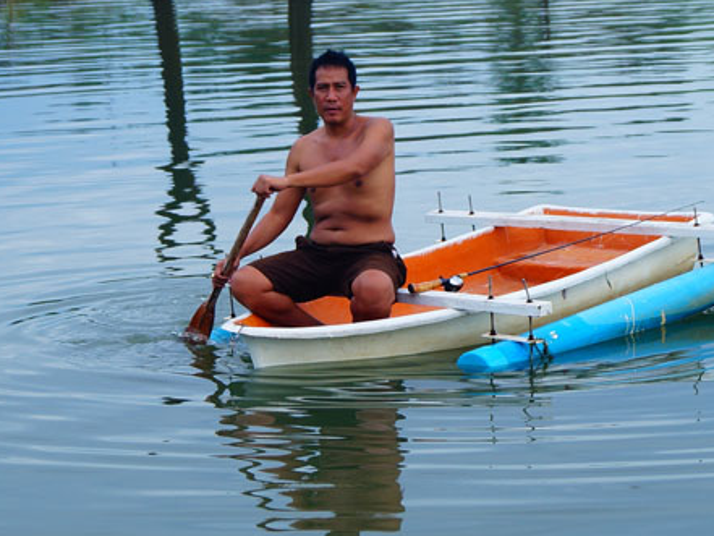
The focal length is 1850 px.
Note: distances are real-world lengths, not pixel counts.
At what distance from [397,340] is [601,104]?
9.66 metres

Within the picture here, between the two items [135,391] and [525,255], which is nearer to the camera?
[135,391]

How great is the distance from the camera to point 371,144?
31.9ft

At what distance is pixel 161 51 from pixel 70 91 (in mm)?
4412

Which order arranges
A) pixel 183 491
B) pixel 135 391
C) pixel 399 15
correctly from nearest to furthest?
pixel 183 491
pixel 135 391
pixel 399 15

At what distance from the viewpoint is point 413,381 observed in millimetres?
9245

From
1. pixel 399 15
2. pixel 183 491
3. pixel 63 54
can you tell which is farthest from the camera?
pixel 399 15

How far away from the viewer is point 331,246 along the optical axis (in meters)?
9.89

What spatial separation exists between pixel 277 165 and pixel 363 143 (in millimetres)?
6069

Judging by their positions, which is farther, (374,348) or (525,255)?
(525,255)

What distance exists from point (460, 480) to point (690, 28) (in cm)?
1935

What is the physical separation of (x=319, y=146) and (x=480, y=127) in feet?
25.0

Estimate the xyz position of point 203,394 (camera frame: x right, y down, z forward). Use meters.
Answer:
(-0.76, 0.63, 9.22)

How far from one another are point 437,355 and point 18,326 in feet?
8.41

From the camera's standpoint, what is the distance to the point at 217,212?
45.3ft

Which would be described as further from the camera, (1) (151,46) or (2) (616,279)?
(1) (151,46)

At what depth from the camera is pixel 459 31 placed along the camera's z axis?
27.1m

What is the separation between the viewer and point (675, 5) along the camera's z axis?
29907 mm

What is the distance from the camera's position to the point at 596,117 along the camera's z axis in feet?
57.9

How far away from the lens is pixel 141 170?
1582 cm

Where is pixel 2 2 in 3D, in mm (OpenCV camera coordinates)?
(-6681, -5006, 34914)

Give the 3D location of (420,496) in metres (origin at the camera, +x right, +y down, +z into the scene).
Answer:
(0.26, 0.93, 7.54)

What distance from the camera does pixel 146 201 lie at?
47.0ft
